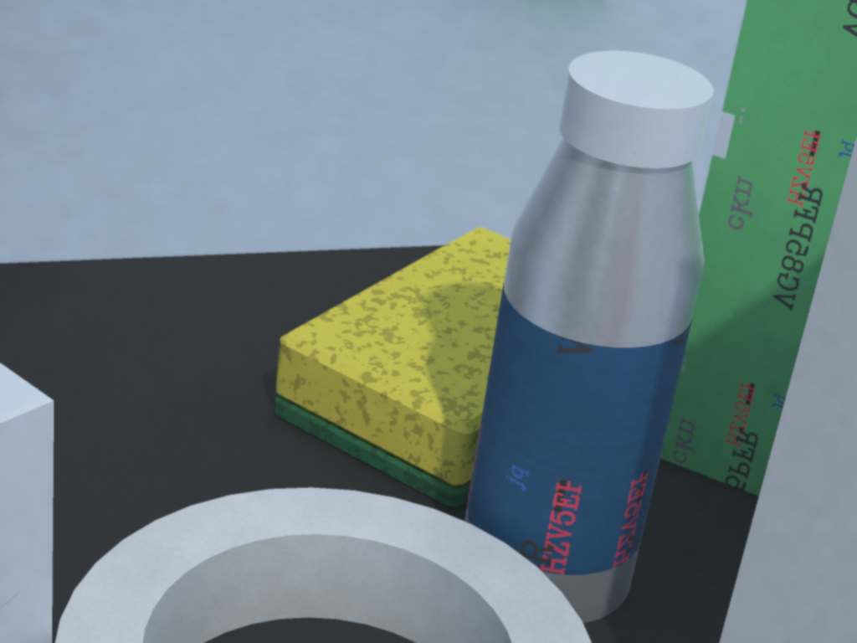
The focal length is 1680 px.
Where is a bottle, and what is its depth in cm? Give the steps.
Position in the image: (594, 327)
Edge pixels: (537, 566), (651, 54)
Size in the image = √((651 - 537)² + (566 - 54)²) = 525 px
Physical size ≈ 11.8 cm
Depth = focal length · physical size / size in the image = 1680 · 11.8 / 525 = 37.8 cm
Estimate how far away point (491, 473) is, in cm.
38.4
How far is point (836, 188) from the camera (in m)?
0.401
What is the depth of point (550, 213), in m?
0.352
